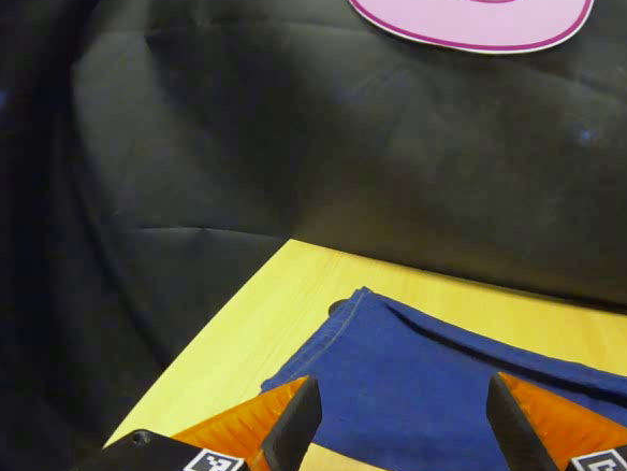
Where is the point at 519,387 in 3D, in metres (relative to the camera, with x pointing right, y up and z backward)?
(0.082, -0.074, -0.112)

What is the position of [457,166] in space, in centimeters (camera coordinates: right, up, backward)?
(16.7, 9.5, -37.3)

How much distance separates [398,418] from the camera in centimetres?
28.1

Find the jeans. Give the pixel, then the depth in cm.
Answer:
[421,396], 29.9 cm

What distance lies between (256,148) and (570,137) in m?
0.41

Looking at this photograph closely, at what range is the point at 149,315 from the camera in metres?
0.62

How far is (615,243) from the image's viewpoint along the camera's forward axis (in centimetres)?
32.4

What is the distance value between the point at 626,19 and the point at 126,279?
2.934 feet

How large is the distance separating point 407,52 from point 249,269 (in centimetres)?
45.2

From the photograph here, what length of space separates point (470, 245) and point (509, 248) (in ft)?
0.18

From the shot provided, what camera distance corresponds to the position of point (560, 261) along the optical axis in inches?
14.80

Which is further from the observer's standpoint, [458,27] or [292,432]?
[458,27]

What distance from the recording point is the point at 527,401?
9.9cm

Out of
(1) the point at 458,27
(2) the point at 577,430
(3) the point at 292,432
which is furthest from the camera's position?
(1) the point at 458,27

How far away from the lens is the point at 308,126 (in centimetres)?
42.7

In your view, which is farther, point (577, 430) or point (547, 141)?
point (547, 141)

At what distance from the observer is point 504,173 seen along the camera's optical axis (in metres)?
0.35

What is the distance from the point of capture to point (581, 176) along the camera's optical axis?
30.6 centimetres
